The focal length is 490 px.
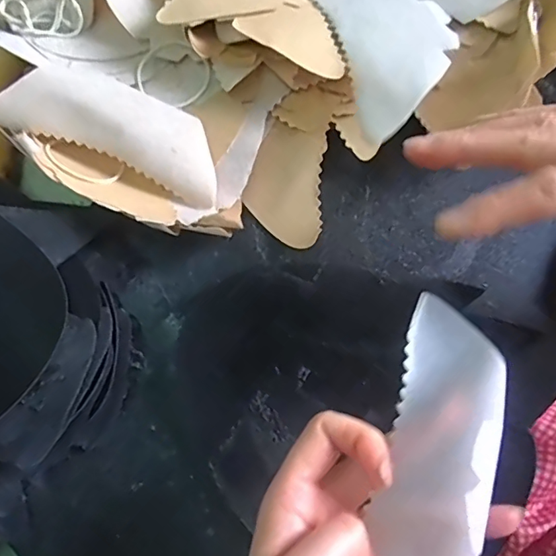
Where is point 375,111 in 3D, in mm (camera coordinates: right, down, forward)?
(57, -97, 293)

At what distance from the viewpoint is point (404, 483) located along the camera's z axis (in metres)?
0.23

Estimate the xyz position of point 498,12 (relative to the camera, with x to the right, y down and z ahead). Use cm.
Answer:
(14.3, -17.2, 32.3)

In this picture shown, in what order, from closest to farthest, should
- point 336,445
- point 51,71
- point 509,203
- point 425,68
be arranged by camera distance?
point 509,203, point 336,445, point 425,68, point 51,71

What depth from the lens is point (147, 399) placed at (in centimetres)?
31.4

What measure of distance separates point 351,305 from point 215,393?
10.3 centimetres

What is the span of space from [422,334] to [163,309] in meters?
0.17

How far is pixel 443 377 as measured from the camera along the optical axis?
236mm

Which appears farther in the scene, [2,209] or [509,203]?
[2,209]

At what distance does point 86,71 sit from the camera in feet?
1.10

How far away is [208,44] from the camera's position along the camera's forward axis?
329 millimetres

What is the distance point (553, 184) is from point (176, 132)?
0.739 feet

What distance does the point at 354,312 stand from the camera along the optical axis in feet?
1.04

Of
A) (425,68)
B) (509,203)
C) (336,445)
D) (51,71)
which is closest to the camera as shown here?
(509,203)

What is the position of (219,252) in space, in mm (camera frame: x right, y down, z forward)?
(-39, -16, 336)

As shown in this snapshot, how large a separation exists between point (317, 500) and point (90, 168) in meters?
0.25

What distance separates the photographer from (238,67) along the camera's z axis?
0.33 meters

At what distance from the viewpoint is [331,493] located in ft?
0.77

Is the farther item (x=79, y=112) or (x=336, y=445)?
(x=79, y=112)

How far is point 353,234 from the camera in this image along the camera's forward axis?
1.102ft

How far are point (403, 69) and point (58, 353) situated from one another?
263mm

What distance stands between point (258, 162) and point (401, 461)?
20.5cm

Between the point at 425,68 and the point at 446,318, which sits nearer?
the point at 446,318
